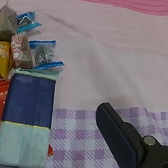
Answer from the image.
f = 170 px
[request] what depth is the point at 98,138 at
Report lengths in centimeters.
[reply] 21.8
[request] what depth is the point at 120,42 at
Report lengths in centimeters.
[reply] 31.2
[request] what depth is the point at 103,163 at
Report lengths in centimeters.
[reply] 20.4
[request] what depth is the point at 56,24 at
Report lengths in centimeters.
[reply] 28.8
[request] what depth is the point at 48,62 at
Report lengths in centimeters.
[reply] 23.2
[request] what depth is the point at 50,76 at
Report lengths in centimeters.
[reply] 22.0
